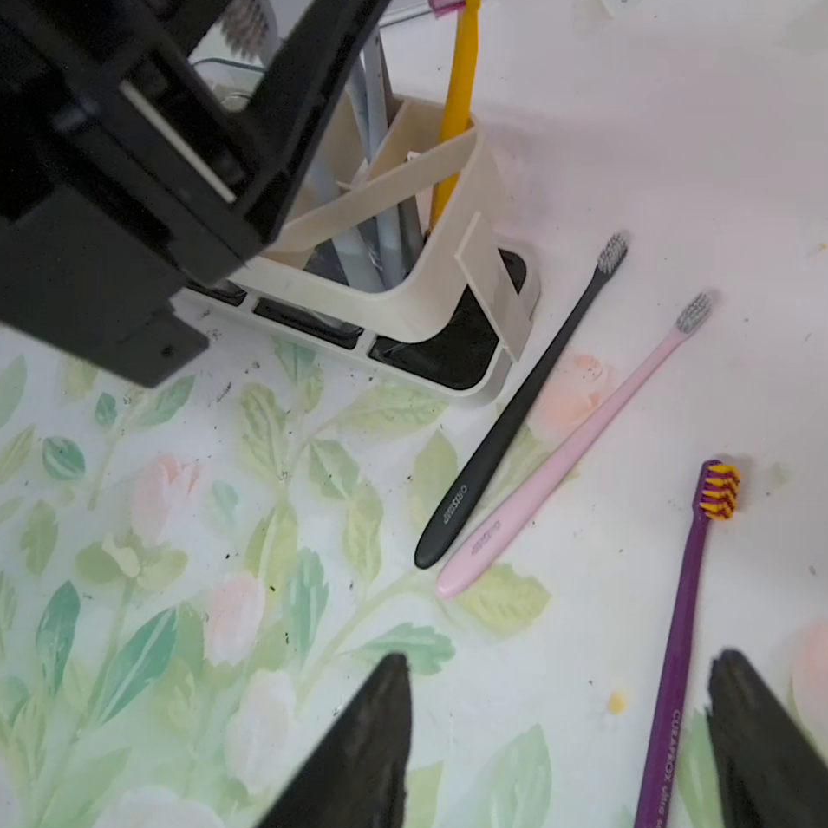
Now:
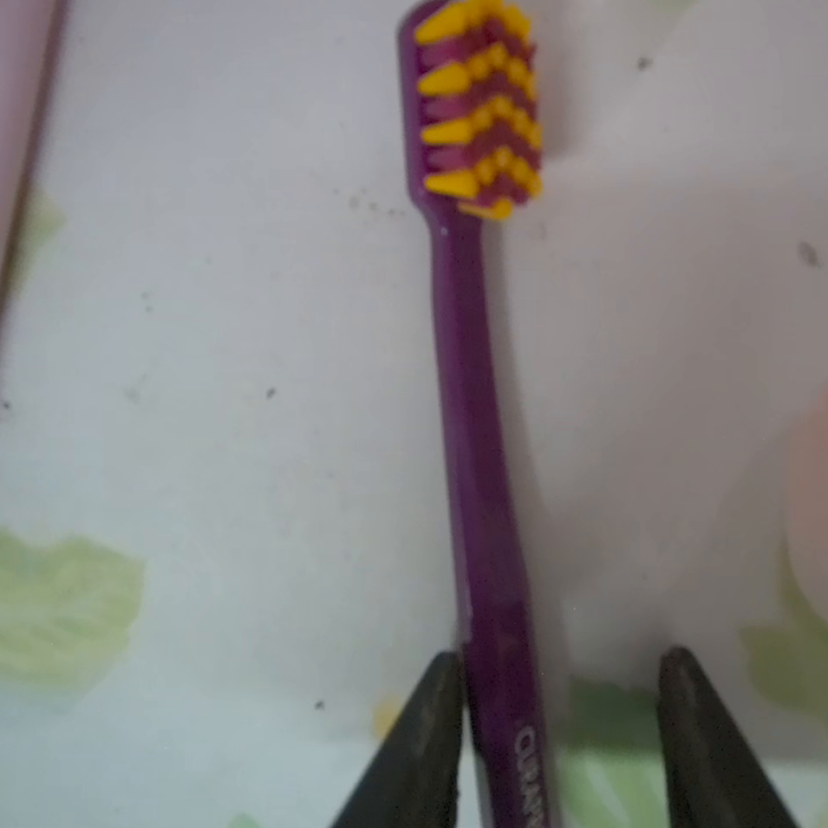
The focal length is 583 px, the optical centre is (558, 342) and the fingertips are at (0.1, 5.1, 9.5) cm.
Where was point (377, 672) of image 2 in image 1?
[618, 676]
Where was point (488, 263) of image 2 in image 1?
[708, 533]
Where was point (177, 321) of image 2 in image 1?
[600, 516]
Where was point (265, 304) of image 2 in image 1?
[631, 522]
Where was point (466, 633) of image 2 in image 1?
[666, 662]
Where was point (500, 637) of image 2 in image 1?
[679, 667]
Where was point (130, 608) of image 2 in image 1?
[538, 611]
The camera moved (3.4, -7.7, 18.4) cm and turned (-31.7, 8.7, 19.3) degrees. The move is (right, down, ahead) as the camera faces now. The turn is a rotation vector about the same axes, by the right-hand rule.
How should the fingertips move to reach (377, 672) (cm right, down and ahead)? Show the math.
Same point in image 1: (618, 676)
Lens distortion: small
Without the rotation = (618, 676) rotated by (31.7, -8.7, -19.3) degrees = (569, 308)
Shift in y = 308 − 672 = -364 px
Pixels from centre = 308 − 342 = -34 px
Depth = (focal length × move down − pixels from centre × move ahead) ÷ shift = (583 × (-7.7) − (-34) × 18.4) ÷ (-364) = (-4489.1 − (-625.6)) ÷ (-364) = -3863.5 ÷ (-364) = 10.6 cm
Right of the camera ≈ -3.3 cm
Down from the camera ≈ 5.6 cm
Offset = (right, down, depth) − fingertips = (-3.3, 5.6, 10.6) − (0.1, 5.1, 9.5) = (-3.4, 0.5, 1.1) cm
Between the fingers? maybe
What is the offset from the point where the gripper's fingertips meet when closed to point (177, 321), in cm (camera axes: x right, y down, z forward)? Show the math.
Same point in image 1: (600, 516)
Lens distortion: small
Without the rotation = (600, 516) rotated by (31.7, -8.7, -19.3) degrees = (510, 182)
Shift in x = 510 − 177 = 333 px
Pixels from centre = 510 − 558 = -48 px
Depth = (focal length × move right − pixels from centre × move ahead) ÷ shift = (583 × 3.4 − (-48) × 18.4) ÷ 333 = (1982.2 − (-883.2)) ÷ 333 = 2865.4 ÷ 333 = 8.6 cm
Right of the camera = (x − centre x) × depth ÷ focal length = (177 − 558) × 8.6 ÷ 583 = -5.6 cm
Down from the camera = (y − centre y) × depth ÷ focal length = (321 − 342) × 8.6 ÷ 583 = -0.3 cm
Offset = (right, down, depth) − fingertips = (-5.6, -0.3, 8.6) − (0.1, 5.1, 9.5) = (-5.7, -5.4, -0.9) cm
Between the fingers? no
